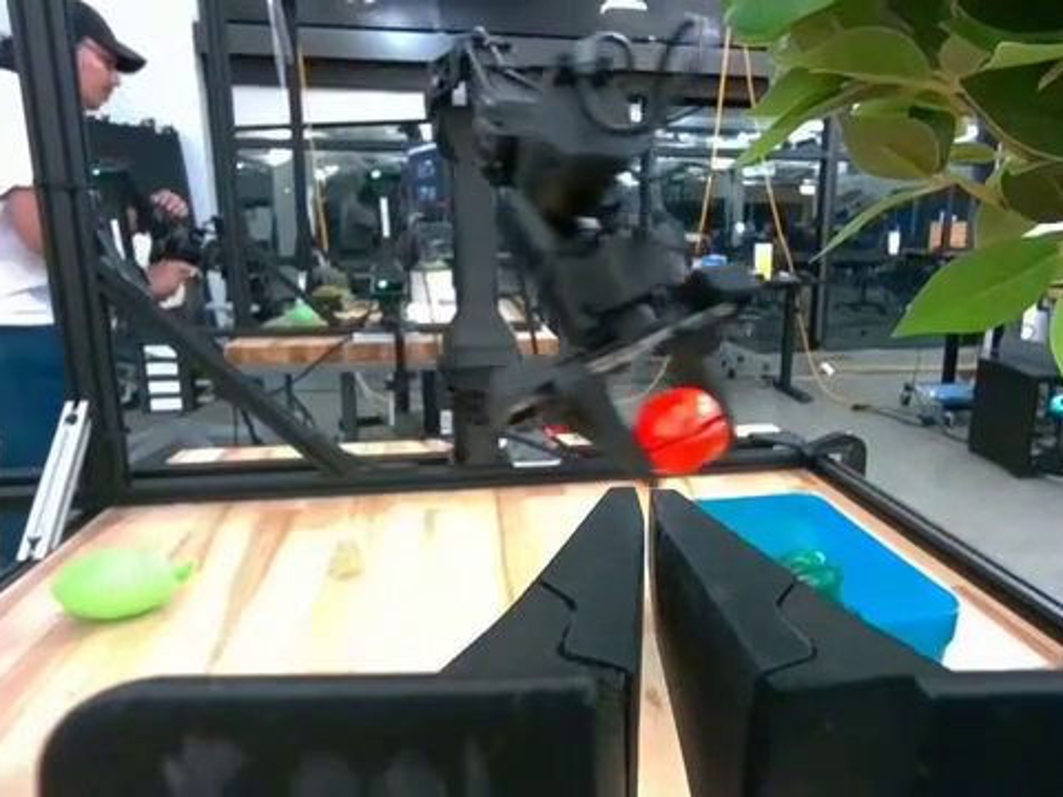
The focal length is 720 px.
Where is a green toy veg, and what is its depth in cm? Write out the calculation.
Location: (116, 583)
Opposite edges: (122, 550), (122, 618)
Apparent size = 618 - 550 = 68 px
Real size ≈ 4.6 cm
Distance from the camera = focal length × real size / apparent size = 720 × 4.6 / 68 = 48.7 cm
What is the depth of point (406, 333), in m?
1.684
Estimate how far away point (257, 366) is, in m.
1.687
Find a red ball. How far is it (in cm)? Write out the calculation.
Location: (680, 421)
Opposite edges: (644, 452), (718, 406)
Apparent size = √((718 - 644)² + (452 - 406)²) = 87 px
Real size ≈ 5.0 cm
Distance from the camera = focal length × real size / apparent size = 720 × 5.0 / 87 = 41.4 cm
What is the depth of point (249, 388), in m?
0.714
